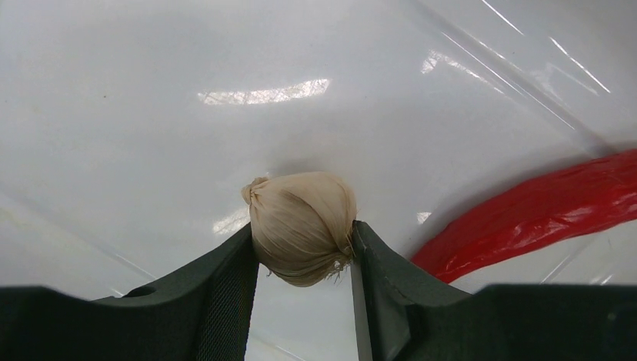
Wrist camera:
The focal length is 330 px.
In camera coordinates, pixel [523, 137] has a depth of 15.4 cm.
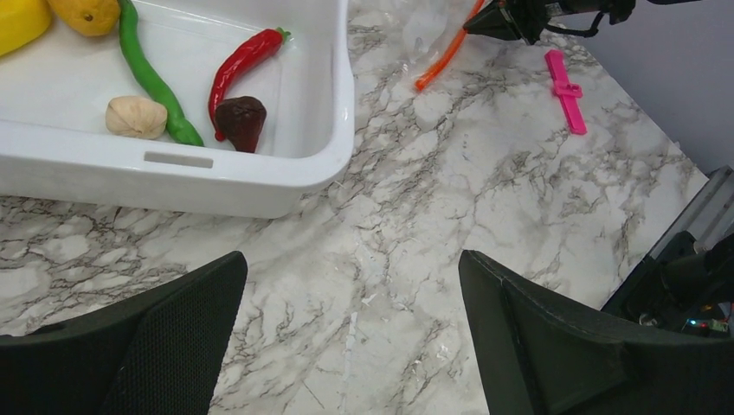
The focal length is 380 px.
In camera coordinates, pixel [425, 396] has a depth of 35.2 cm.
